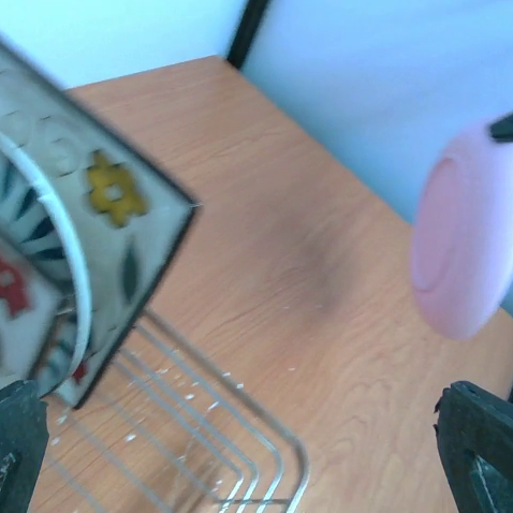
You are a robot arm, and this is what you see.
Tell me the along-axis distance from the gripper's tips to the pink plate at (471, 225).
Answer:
21.7 cm
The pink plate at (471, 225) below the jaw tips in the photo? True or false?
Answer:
false
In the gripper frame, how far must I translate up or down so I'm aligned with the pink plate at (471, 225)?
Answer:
3.6 cm down
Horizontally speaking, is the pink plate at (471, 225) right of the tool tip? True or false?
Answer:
true
